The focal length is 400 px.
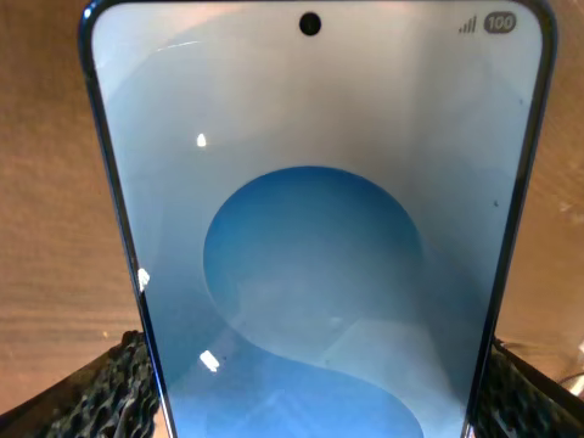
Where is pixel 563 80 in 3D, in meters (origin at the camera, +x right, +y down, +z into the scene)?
(0.180, -0.091, 0.245)

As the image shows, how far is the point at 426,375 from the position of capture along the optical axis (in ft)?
0.28

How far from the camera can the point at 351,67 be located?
0.06 m

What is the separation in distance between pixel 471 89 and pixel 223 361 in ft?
0.25

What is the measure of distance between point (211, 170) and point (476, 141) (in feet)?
0.15

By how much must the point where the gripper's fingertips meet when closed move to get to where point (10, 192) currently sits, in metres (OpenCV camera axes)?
(-0.111, -0.044, 0.059)

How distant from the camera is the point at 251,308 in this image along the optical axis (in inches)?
3.30

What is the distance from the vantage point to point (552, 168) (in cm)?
28.4

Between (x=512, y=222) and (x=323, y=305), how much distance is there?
0.133 ft

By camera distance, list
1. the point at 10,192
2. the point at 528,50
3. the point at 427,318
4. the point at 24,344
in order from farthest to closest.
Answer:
the point at 24,344, the point at 10,192, the point at 427,318, the point at 528,50

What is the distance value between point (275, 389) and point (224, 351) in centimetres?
1.6

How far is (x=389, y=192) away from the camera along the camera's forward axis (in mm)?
71

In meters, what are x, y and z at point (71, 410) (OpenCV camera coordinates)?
(-0.035, 0.030, 0.065)

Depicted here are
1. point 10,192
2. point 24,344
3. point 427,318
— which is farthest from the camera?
point 24,344

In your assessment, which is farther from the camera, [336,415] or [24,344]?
[24,344]

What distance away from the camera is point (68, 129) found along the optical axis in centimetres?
15.2

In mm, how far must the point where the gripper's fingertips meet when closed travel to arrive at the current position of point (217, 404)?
27

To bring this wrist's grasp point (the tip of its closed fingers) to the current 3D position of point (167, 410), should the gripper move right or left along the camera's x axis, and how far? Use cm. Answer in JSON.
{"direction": "left", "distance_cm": 3.7}

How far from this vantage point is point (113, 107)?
0.07m

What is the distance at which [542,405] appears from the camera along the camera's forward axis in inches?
2.53

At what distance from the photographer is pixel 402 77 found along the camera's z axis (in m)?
0.06

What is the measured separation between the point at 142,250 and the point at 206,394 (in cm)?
3.9

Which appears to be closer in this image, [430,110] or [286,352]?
[430,110]

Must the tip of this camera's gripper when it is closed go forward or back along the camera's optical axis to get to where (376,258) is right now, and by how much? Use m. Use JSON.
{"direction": "back", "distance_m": 0.019}

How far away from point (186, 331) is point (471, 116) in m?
0.07

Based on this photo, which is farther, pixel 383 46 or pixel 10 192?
pixel 10 192

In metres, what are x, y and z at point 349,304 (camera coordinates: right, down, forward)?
(0.012, 0.018, 0.081)
